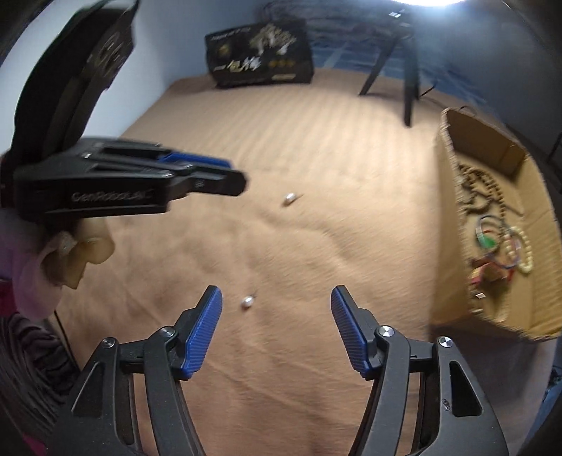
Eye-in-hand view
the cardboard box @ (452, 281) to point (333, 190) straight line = 14.5 cm
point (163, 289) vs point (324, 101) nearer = point (163, 289)
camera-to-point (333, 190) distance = 21.6 cm
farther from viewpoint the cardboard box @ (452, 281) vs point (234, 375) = point (234, 375)
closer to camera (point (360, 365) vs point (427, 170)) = point (360, 365)
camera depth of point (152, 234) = 23.2 cm
